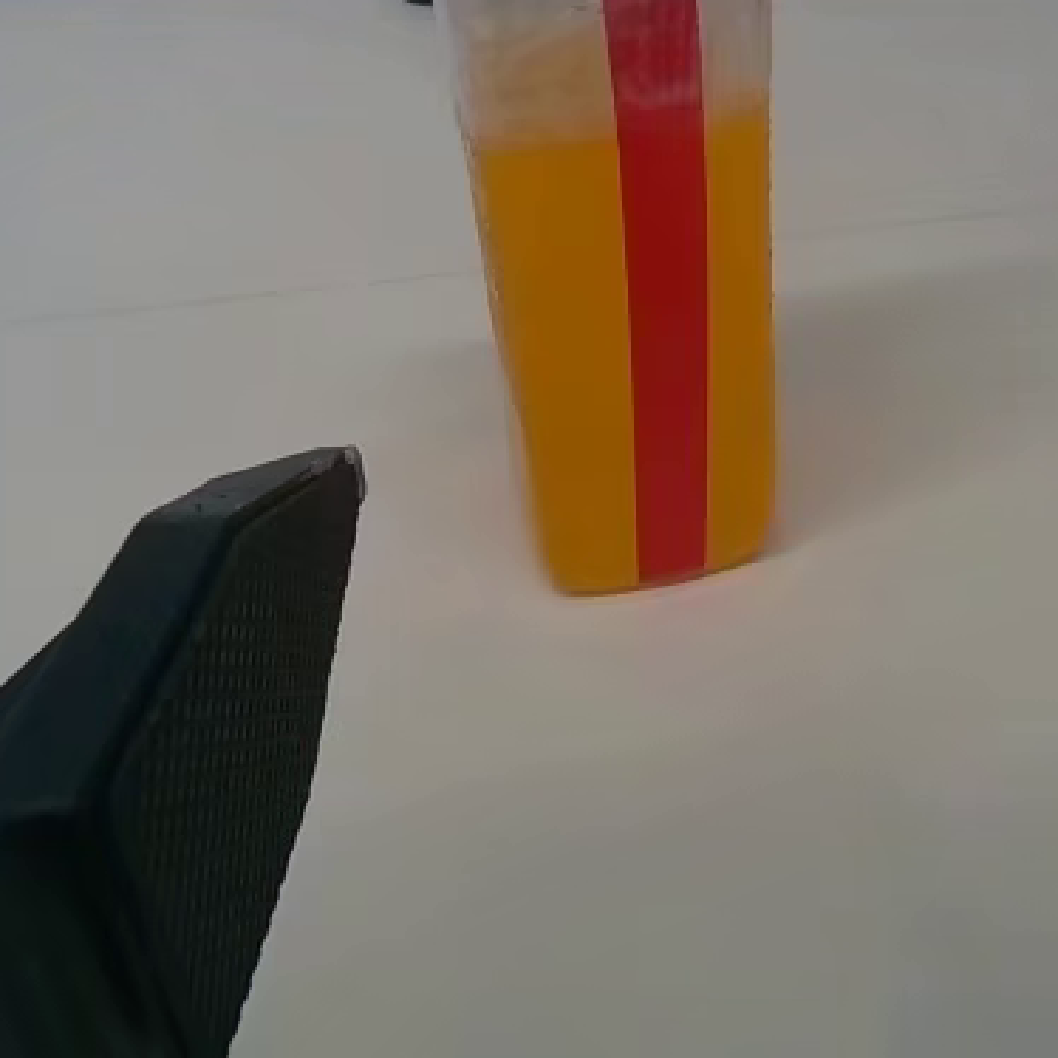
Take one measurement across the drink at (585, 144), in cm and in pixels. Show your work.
True span: about 4.5 cm
Endpoints: (466, 149), (772, 138)
Span in the image = sqrt((772 - 466)^2 + (149 - 138)^2) = 306 px
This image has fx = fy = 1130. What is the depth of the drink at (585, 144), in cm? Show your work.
Depth = focal length * true span / span in the image = 1130 * 4.5 / 306 = 16.6 cm
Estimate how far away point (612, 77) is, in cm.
15.6
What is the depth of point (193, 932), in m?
0.065
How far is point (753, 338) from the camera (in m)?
0.181
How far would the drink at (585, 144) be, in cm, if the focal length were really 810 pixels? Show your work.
Depth = focal length * true span / span in the image = 810 * 4.5 / 306 = 11.9 cm
